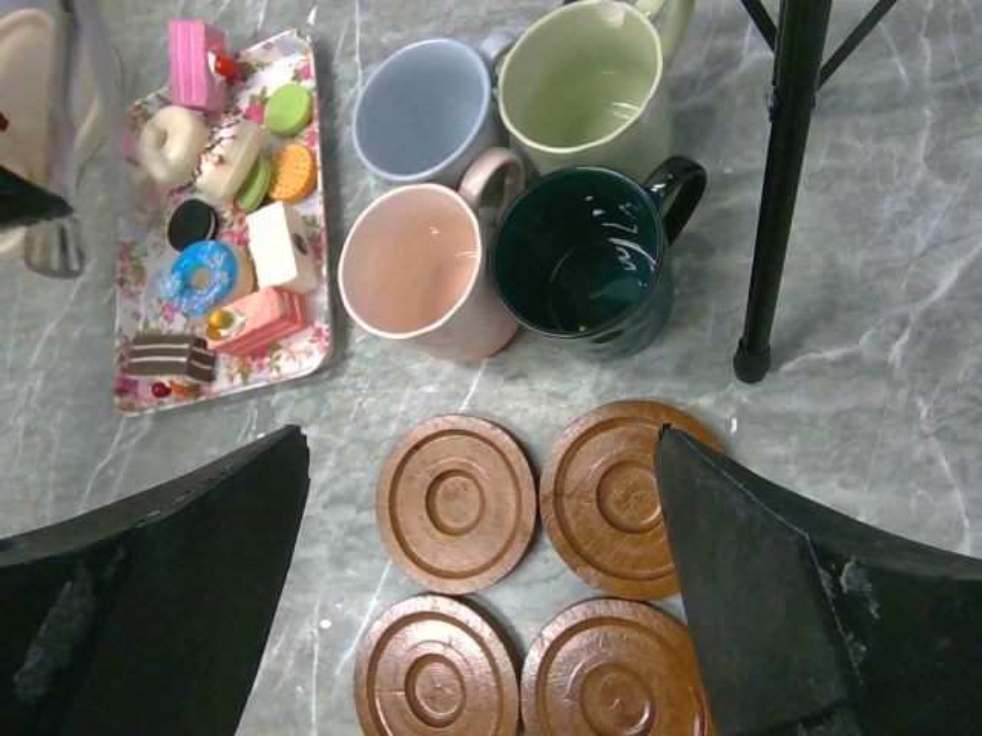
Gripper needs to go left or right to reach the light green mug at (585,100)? right
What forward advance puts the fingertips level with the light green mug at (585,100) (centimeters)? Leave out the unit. 29
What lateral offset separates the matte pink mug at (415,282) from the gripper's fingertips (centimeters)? left: 5
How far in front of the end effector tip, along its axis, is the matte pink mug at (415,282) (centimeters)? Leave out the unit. 21
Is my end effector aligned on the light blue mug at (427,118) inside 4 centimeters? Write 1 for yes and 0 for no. 0
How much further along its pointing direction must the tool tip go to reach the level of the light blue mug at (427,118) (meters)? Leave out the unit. 0.27
